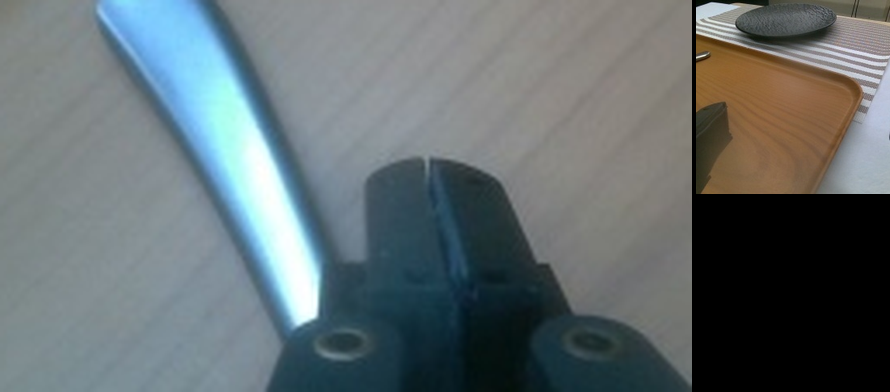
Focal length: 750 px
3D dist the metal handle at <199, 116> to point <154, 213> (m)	0.017
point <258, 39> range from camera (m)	0.126
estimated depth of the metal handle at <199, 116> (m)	0.117
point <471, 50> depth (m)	0.125
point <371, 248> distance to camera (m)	0.083
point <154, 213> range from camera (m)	0.118
